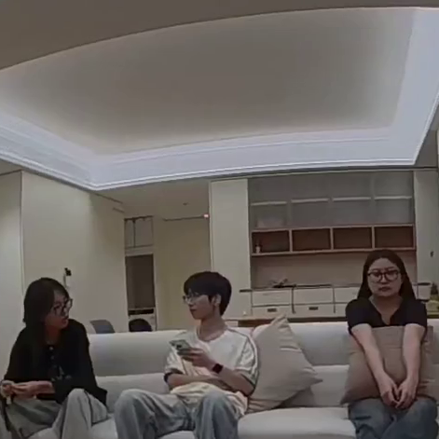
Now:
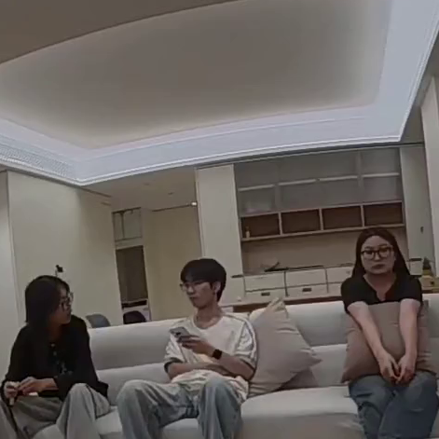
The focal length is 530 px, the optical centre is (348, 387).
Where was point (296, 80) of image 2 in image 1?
[314, 98]
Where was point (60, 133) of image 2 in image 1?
[76, 137]
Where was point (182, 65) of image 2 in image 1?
[201, 76]
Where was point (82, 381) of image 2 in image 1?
[80, 387]
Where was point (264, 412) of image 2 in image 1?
[261, 429]
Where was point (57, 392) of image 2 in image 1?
[54, 396]
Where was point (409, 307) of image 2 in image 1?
[413, 331]
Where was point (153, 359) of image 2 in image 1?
[153, 369]
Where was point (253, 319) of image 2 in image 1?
[257, 334]
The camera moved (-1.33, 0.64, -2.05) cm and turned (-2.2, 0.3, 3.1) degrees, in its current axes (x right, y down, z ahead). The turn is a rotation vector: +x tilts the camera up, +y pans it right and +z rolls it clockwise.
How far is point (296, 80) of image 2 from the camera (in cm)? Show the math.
Same point in image 1: (314, 98)
Lens distortion: too large to triangulate
Depth: about 416.9 cm
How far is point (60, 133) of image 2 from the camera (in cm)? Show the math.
Same point in image 1: (76, 137)
Lens distortion: too large to triangulate
Depth: about 442.0 cm
